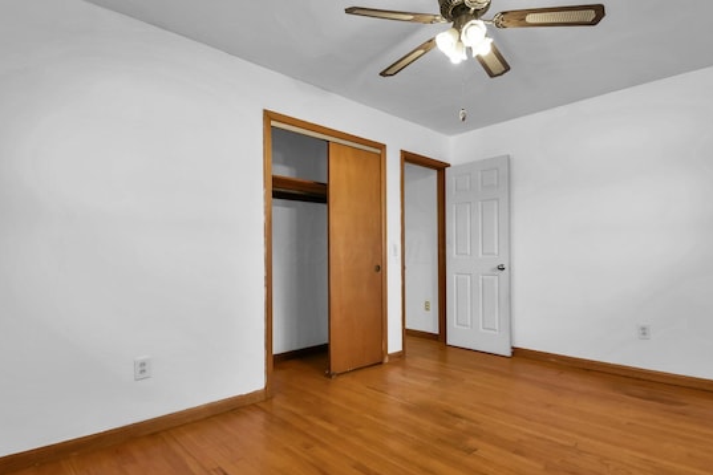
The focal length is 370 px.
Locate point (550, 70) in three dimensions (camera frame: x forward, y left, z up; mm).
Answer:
(2859, -1508, 1289)

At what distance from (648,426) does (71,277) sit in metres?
3.43

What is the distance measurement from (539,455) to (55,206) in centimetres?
283

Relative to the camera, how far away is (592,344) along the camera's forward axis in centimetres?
327

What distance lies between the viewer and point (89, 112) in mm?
2105

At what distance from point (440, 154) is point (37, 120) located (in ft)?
11.7

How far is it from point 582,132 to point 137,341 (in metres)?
3.98

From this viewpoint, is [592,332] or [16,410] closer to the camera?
[16,410]

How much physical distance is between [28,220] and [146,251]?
55 centimetres

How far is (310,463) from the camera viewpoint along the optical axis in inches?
70.4

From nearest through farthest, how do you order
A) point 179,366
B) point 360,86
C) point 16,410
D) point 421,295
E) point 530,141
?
point 16,410 → point 179,366 → point 360,86 → point 530,141 → point 421,295

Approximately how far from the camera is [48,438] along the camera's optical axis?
1.87 metres

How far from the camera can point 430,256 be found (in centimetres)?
462

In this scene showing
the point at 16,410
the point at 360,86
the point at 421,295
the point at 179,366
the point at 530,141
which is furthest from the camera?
the point at 421,295

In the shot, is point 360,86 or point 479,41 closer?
point 479,41

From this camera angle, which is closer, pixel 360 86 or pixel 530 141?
pixel 360 86

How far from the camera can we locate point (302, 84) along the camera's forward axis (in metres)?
3.07

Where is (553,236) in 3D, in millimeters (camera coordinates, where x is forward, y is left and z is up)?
(3609, -1964, 2)

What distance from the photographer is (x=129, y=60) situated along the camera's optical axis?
2.26m

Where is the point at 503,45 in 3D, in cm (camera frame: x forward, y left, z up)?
(251, -100, 129)

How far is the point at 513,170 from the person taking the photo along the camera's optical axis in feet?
12.9

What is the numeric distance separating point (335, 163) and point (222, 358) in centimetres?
183

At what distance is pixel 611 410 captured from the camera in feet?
7.79
